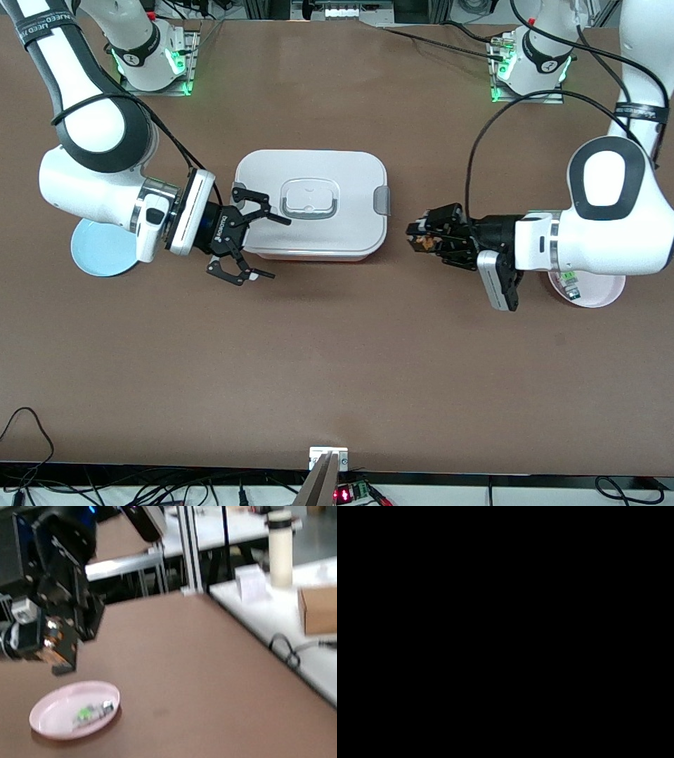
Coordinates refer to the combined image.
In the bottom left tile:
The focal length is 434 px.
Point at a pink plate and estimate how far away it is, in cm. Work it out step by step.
Position in the image: (75, 710)
Edge pixels: (31, 724), (119, 697)
Size in pixels = sqrt((119 - 31)^2 + (724 - 697)^2) = 92 px
Actual size ≈ 18.1 cm
Depth = focal length * actual size / size in pixels = 434 * 18.1 / 92 = 85.4 cm
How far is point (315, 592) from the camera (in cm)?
109.1
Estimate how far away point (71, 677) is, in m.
1.028
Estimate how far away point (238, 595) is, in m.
1.342
